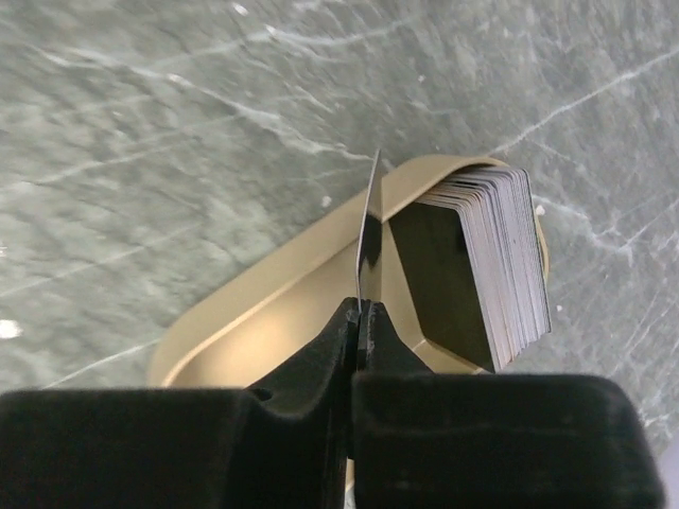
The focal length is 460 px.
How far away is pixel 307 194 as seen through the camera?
210 mm

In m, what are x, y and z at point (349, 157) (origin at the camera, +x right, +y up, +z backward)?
(0.005, 0.045, -0.214)

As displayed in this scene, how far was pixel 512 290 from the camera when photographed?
0.642ft

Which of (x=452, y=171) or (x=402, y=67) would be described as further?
(x=402, y=67)

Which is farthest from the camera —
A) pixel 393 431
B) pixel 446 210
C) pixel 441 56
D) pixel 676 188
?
pixel 676 188

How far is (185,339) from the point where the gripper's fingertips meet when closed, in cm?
7.3

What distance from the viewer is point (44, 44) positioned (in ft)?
0.525

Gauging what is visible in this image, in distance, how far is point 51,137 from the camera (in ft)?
0.549

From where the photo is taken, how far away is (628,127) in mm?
289

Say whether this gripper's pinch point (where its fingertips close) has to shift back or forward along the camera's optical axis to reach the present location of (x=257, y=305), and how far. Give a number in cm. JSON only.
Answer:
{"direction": "forward", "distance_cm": 2.0}

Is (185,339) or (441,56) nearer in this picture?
(185,339)

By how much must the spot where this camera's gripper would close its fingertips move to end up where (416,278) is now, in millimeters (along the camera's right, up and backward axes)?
(31, 6, -79)

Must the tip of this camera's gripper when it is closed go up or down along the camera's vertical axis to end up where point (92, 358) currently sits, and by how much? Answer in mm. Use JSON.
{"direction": "down", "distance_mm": 24}

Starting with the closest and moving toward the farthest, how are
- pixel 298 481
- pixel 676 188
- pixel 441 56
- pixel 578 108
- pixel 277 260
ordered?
pixel 298 481 → pixel 277 260 → pixel 441 56 → pixel 578 108 → pixel 676 188

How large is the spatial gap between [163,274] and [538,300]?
6.41 inches

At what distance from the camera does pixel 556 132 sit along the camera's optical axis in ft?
0.864

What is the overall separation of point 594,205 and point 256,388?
287 millimetres

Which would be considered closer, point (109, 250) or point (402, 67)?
point (109, 250)

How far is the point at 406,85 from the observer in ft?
0.710

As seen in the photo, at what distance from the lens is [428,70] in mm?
219

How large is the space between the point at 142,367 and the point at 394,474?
194 mm

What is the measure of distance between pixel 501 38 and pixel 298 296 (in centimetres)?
16.8

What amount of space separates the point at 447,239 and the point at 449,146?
71mm

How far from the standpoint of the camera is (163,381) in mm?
173

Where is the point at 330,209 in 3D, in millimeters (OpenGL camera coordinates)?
(-4, 21, -217)

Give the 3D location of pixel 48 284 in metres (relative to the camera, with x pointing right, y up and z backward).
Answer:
(-0.107, -0.011, -0.179)

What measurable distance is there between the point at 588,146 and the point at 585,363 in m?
0.165
